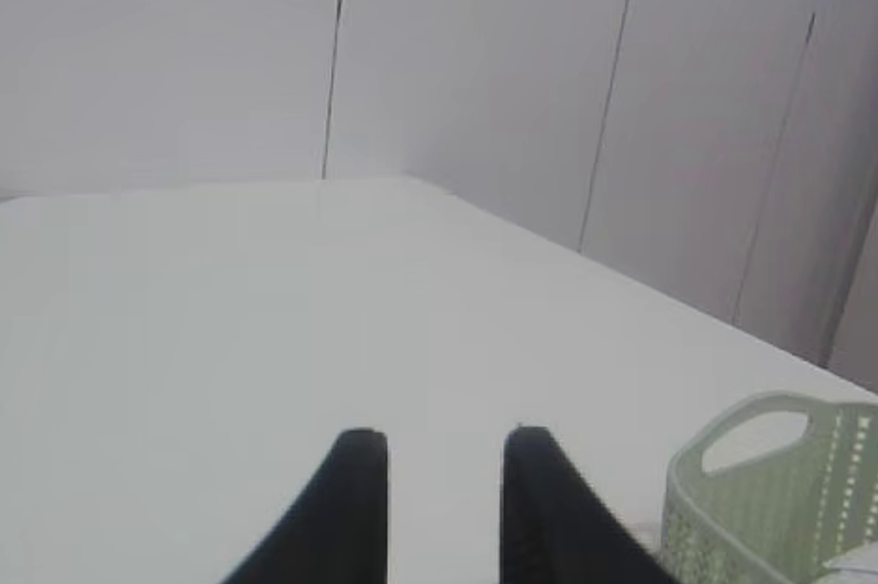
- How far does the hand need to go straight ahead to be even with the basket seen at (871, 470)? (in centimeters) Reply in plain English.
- Around 21.5 cm forward.
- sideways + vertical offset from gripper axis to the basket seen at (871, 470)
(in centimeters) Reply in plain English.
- Move the gripper 17.3 cm right and 14.2 cm down.
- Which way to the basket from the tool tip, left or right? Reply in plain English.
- The answer is right.
